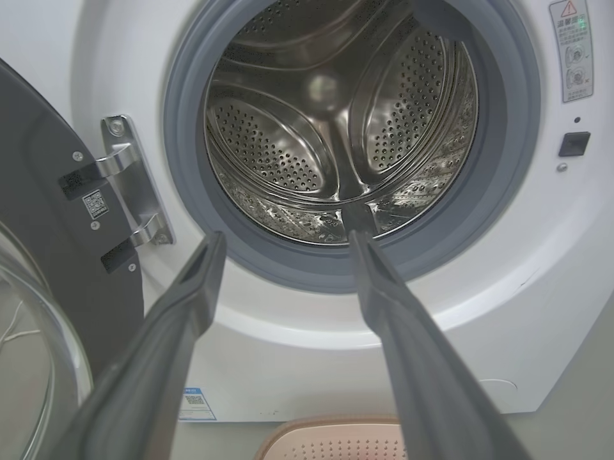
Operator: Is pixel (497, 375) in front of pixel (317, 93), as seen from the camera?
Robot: yes
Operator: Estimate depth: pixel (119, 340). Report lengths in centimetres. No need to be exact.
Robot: 29 cm
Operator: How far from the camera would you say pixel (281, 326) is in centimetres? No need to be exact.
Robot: 42 cm
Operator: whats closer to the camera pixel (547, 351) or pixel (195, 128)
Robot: pixel (195, 128)
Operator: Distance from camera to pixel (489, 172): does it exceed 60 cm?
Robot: no
